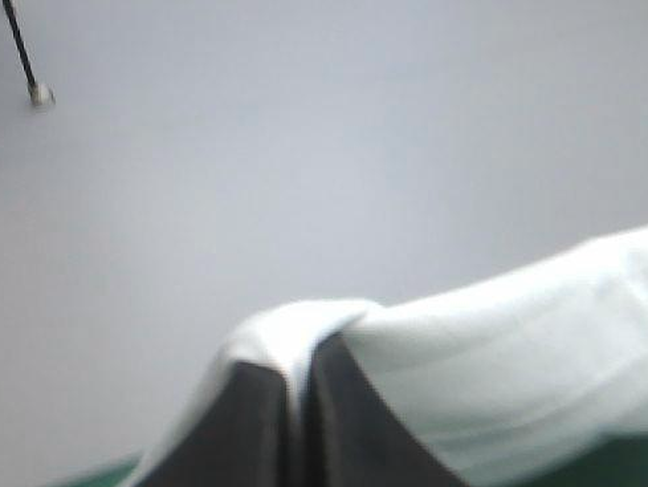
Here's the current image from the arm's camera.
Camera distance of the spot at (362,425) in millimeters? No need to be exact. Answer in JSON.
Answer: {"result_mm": 85}
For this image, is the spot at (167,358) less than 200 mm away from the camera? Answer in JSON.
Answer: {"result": false}
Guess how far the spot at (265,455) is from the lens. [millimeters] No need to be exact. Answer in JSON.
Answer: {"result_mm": 78}
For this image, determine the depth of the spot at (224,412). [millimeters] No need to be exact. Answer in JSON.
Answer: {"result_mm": 87}
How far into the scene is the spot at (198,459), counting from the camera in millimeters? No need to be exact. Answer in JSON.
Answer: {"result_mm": 76}
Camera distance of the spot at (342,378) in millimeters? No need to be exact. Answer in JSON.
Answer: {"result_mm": 96}
